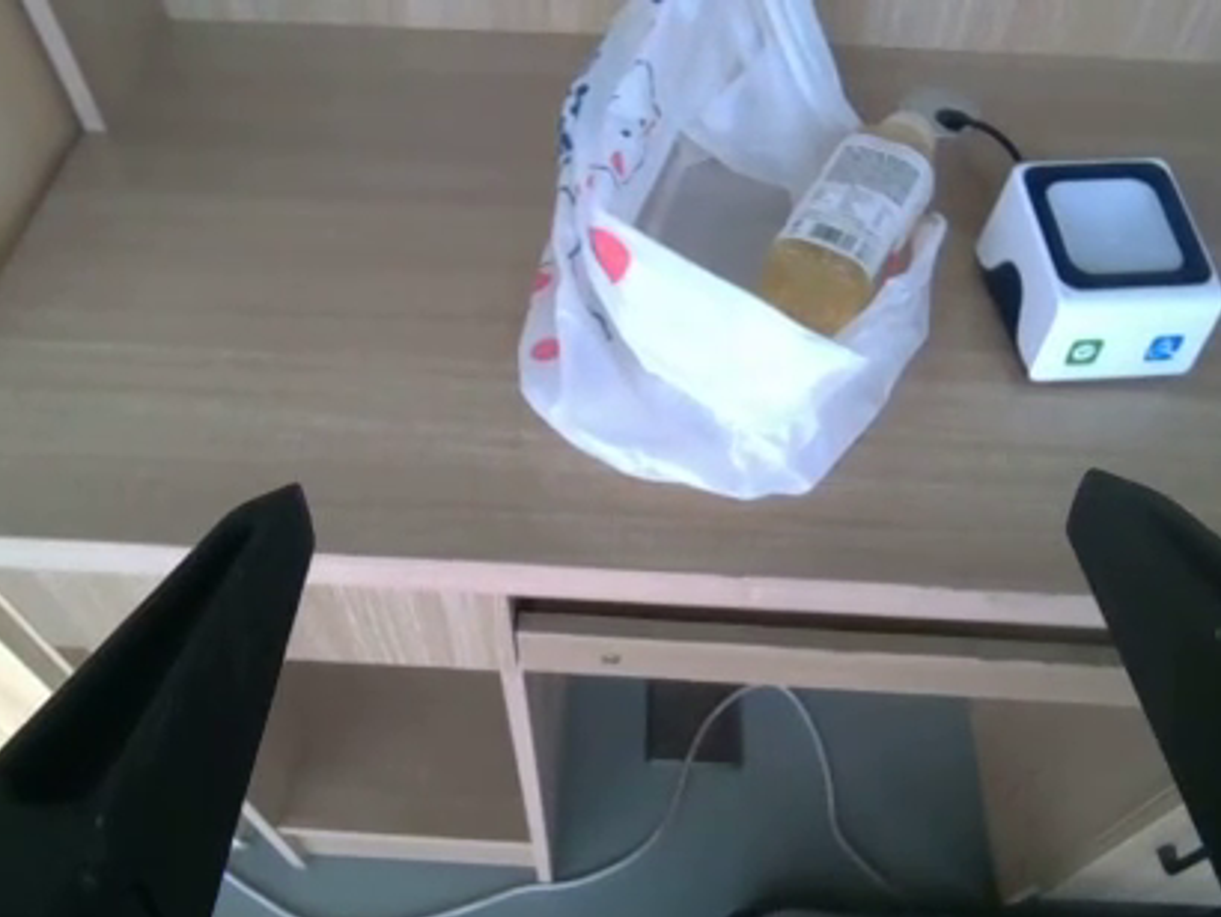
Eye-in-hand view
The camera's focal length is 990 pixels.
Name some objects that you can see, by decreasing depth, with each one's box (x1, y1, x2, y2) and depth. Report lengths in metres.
white plastic bag: [518, 0, 944, 500], 0.631 m
bottle with yellow liquid: [759, 98, 941, 336], 0.520 m

